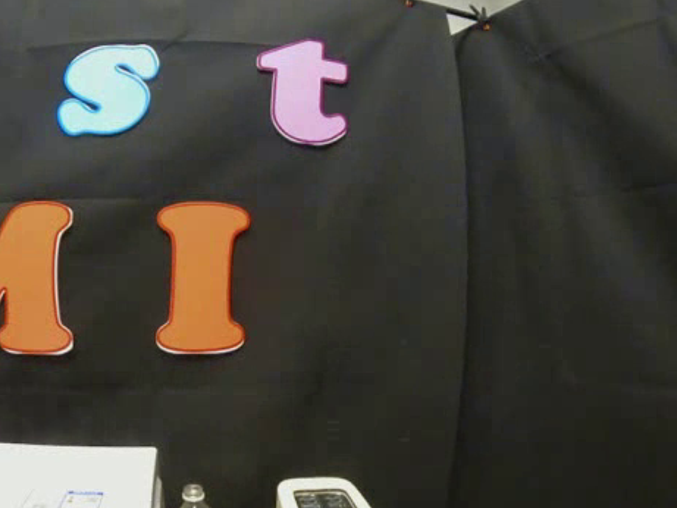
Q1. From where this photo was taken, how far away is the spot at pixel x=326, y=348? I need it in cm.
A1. 90.4

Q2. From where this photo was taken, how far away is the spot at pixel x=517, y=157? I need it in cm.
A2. 98.5

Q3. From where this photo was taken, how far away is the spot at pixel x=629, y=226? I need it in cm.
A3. 72.5

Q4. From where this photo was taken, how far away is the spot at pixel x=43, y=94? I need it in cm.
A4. 74.5

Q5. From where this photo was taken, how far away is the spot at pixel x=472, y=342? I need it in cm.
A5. 102.4

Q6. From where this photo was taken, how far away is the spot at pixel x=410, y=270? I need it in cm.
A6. 95.8

